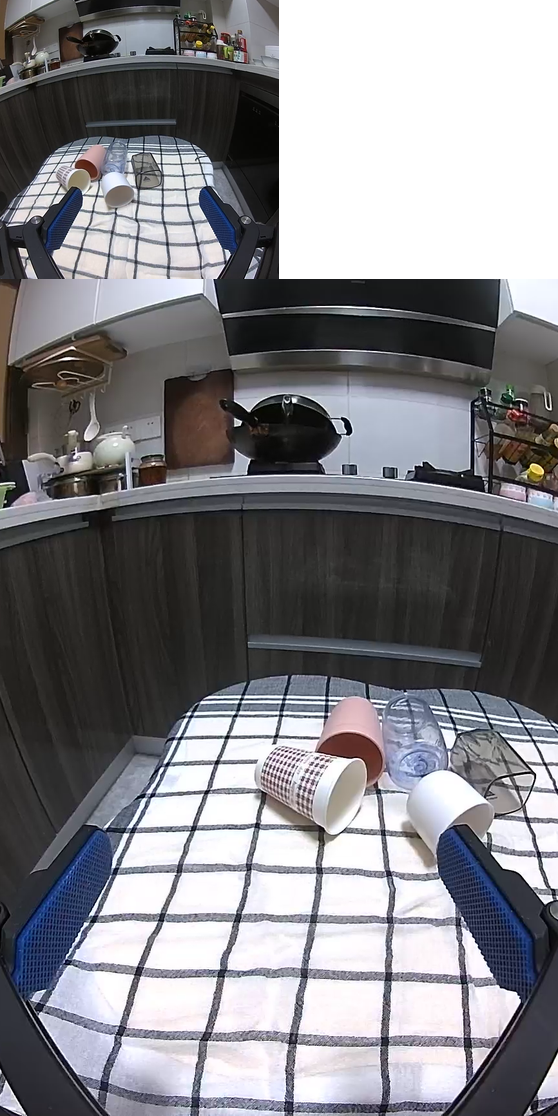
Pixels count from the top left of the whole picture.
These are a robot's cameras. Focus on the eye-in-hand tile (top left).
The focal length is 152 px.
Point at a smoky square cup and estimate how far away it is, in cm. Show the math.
Position in the image: (146, 171)
Opposite edges: (143, 152), (150, 188)
Size in pixels = √((150 - 143)² + (188 - 152)²) = 37 px
Actual size ≈ 10.0 cm
Distance = focal length · actual size / size in pixels = 152 · 10.0 / 37 = 41.1 cm
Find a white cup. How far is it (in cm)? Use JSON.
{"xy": [117, 189], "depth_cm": 30.6}
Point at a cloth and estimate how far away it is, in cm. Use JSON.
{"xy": [151, 235], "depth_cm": 26.3}
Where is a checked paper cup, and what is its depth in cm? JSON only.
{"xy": [73, 178], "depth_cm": 33.9}
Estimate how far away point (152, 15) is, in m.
0.986
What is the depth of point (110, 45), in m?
0.899
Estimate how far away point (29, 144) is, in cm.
83.9
